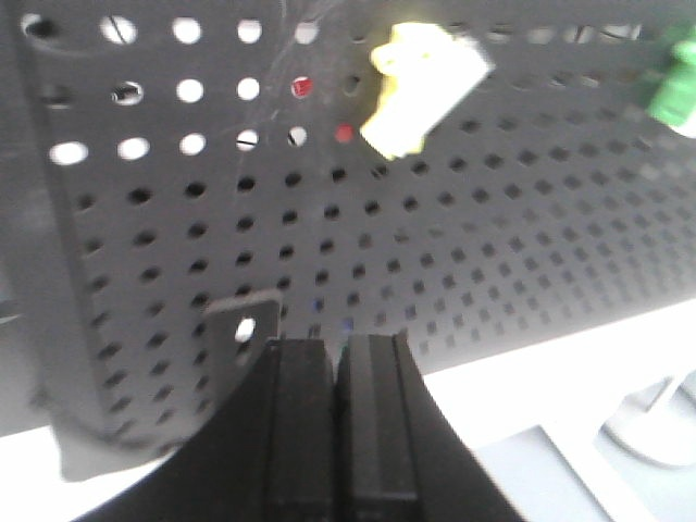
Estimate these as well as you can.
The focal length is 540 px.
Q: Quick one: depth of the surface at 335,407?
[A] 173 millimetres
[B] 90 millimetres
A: B
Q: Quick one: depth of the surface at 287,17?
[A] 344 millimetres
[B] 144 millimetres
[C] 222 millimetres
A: B
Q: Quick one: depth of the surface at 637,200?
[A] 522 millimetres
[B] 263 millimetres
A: B
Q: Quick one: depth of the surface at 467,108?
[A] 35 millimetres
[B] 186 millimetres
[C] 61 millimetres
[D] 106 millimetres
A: B
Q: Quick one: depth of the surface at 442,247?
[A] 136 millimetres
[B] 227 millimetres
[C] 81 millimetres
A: B
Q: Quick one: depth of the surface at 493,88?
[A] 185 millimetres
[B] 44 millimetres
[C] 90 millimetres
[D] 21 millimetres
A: A
